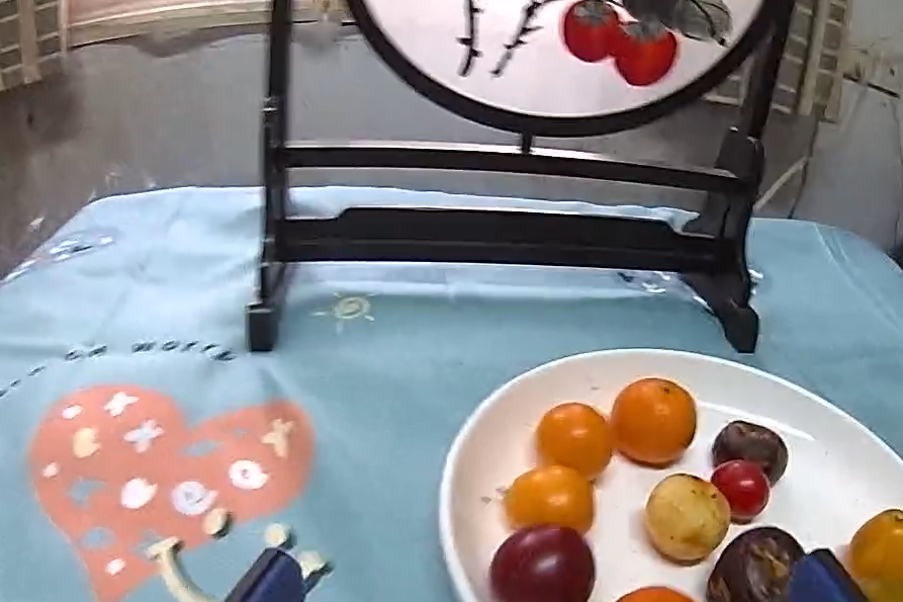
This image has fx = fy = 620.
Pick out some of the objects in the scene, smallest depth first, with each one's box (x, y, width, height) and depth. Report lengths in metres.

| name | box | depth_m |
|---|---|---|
| red cherry tomato | [710, 459, 61, 64] | 0.284 |
| red cherry tomato | [614, 21, 65, 66] | 0.367 |

